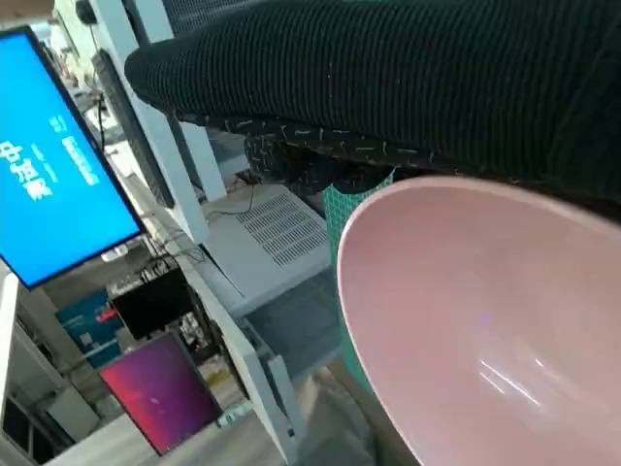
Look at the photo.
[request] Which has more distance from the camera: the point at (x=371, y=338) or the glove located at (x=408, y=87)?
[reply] the point at (x=371, y=338)
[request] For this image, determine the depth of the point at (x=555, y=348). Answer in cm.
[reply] 14.6 cm
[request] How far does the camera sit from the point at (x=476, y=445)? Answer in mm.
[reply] 165 mm
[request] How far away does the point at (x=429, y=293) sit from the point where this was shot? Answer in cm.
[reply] 15.8 cm
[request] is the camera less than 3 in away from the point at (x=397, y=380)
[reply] no
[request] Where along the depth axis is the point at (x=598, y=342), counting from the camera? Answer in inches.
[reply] 5.1 in
